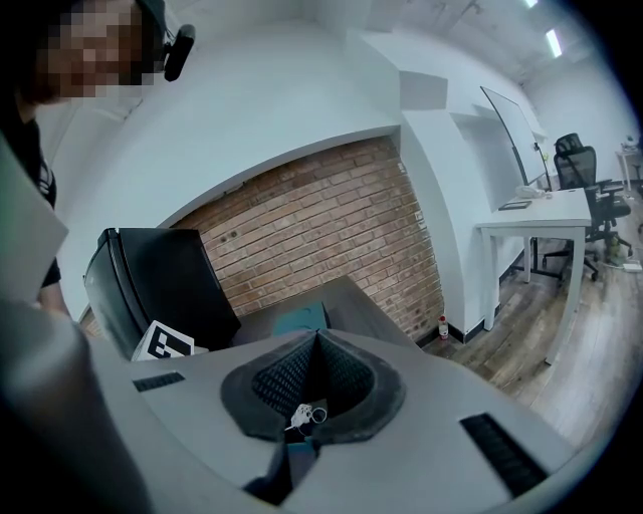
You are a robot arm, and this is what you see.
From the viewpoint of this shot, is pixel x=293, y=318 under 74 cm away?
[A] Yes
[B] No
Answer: [A] Yes
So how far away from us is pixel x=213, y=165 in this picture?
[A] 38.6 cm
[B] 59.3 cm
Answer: [B] 59.3 cm
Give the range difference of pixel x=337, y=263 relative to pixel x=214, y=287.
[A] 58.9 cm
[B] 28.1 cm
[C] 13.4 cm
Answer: [B] 28.1 cm
